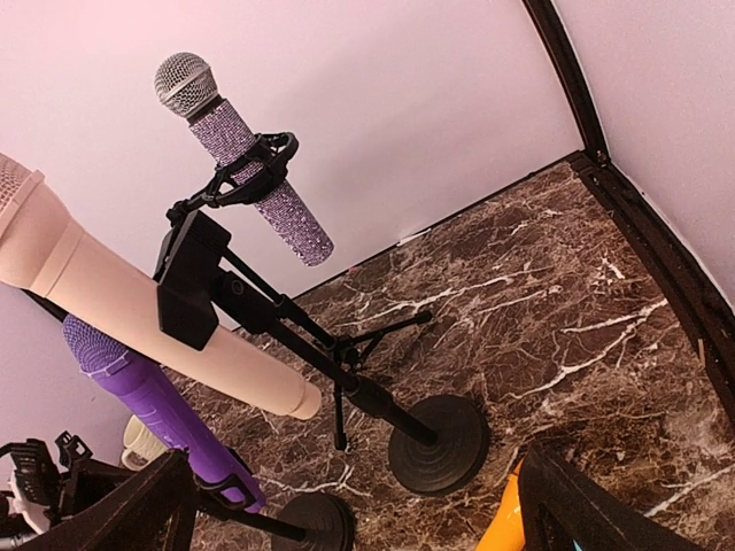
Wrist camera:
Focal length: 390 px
Relative to the camera, the spot at pixel x=252, y=90 sits at a depth of 50 cm.
From the lens, the spot at pixel x=194, y=184 is about 61 cm away.
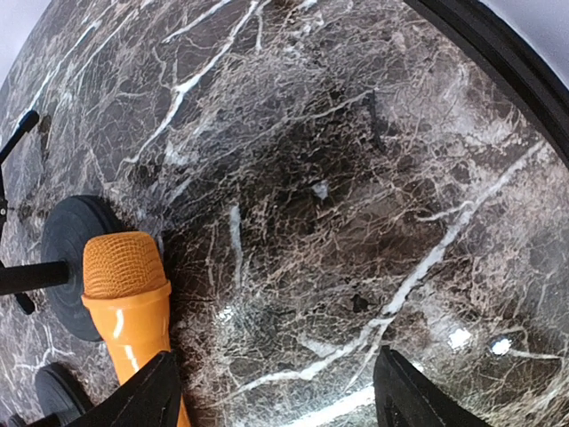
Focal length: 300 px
Relative to the camera, the spot at pixel x=519, y=108 sits at a depth of 11 cm.
From the lens, the spot at pixel x=142, y=52 is about 18 cm away.
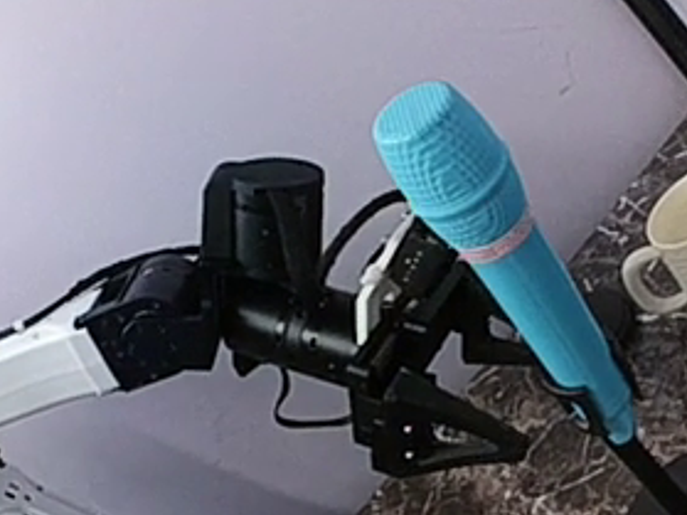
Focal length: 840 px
Relative to the camera, the spot at pixel x=560, y=294 sits at a depth of 36 cm.
From the lens, the spot at pixel x=646, y=173 is about 88 cm away.
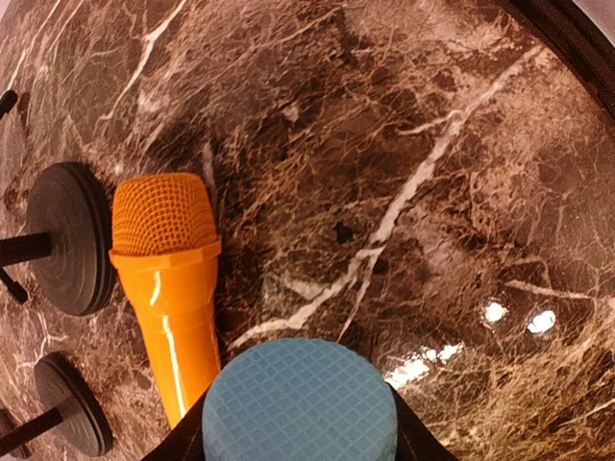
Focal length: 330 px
Relative to the camera, the spot at pixel x=520, y=263 sits at a depth of 11 cm.
From the lens, the spot at pixel x=536, y=114 is about 10 cm away.
